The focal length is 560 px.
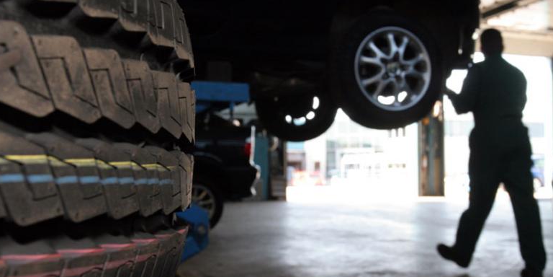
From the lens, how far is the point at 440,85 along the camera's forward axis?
11.4 feet

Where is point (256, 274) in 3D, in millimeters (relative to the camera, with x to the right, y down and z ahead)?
(-117, 806, 3346)

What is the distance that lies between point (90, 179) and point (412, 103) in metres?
2.82

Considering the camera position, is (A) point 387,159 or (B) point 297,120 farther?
(A) point 387,159

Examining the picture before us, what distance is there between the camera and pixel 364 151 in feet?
114

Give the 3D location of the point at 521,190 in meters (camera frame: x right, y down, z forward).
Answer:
(1.41, 0.30, 3.22)

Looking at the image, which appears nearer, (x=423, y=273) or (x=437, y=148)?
(x=423, y=273)

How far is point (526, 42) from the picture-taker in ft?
56.6

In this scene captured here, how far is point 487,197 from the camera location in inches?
130

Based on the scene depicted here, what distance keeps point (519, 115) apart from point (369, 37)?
1001 mm

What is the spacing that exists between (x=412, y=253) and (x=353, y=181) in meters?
23.6

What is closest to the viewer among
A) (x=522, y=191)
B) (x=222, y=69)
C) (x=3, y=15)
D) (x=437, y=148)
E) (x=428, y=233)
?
(x=3, y=15)

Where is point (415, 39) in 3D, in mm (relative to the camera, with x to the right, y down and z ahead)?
(847, -605, 3432)

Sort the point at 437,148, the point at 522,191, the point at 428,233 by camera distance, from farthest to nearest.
the point at 437,148, the point at 428,233, the point at 522,191

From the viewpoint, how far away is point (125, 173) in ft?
2.89

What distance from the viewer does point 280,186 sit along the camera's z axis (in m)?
13.2

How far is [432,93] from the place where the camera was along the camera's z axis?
11.2ft

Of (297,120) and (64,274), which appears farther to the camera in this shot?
(297,120)

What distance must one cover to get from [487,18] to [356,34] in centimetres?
1118

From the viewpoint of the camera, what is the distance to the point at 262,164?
12685 millimetres

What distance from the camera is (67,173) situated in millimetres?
774

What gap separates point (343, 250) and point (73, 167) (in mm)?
3688

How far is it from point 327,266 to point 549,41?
16803 mm
